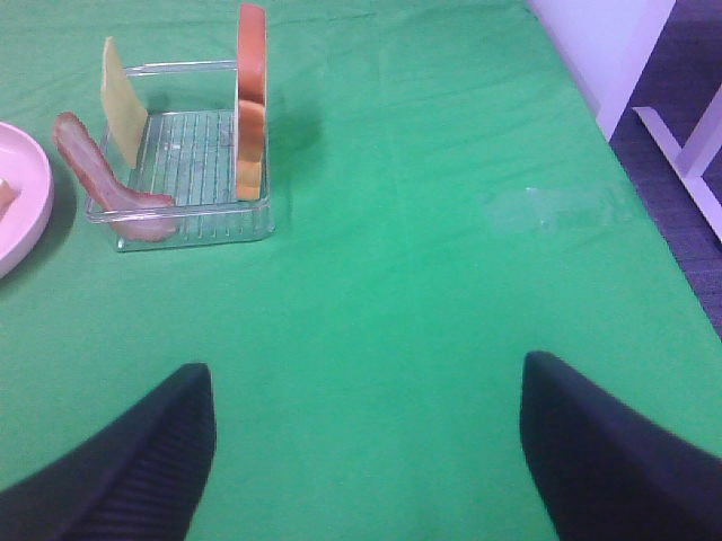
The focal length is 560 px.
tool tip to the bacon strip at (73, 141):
362 mm.
